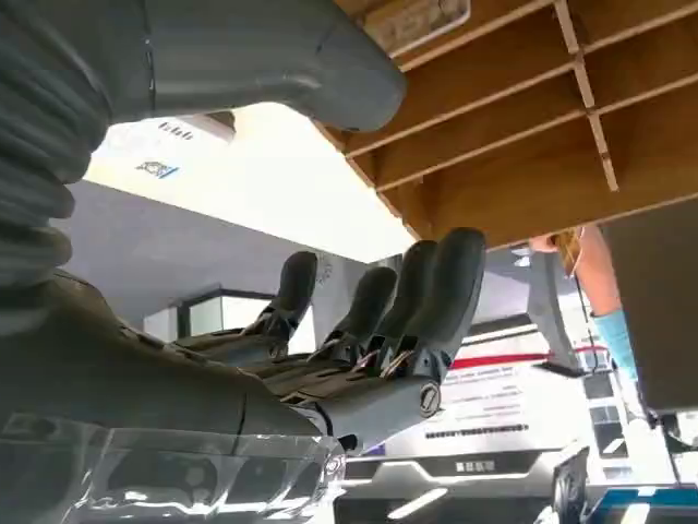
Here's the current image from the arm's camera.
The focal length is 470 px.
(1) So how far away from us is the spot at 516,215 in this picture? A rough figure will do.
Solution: approximately 24 centimetres
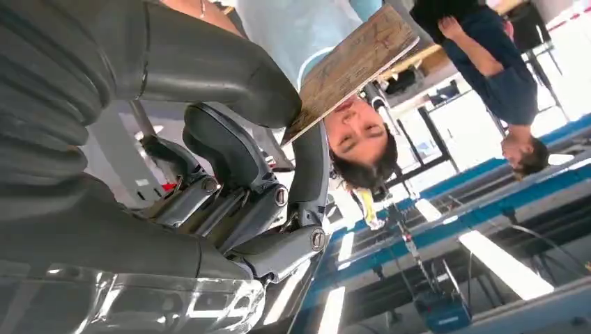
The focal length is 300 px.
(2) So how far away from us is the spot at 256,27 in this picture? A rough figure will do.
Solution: approximately 84 centimetres
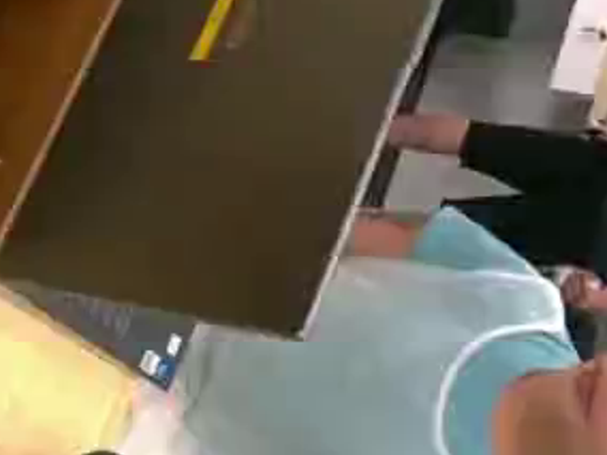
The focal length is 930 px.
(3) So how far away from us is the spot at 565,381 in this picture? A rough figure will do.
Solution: approximately 93 centimetres
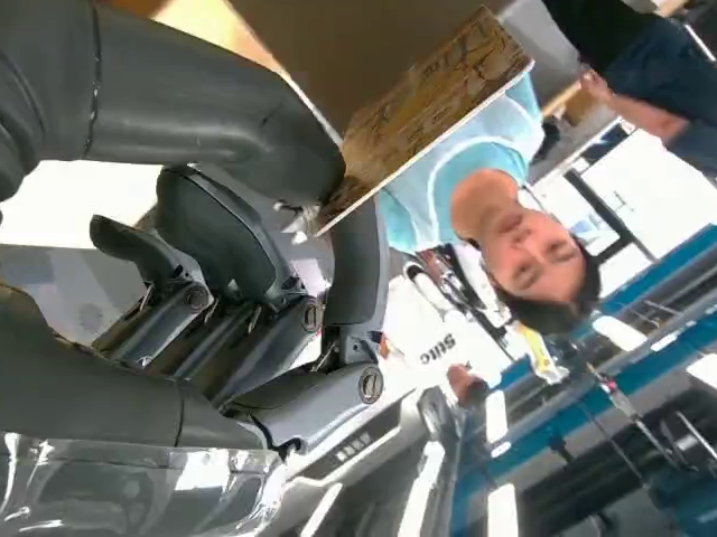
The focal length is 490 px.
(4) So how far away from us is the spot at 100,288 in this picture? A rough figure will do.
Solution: approximately 140 centimetres
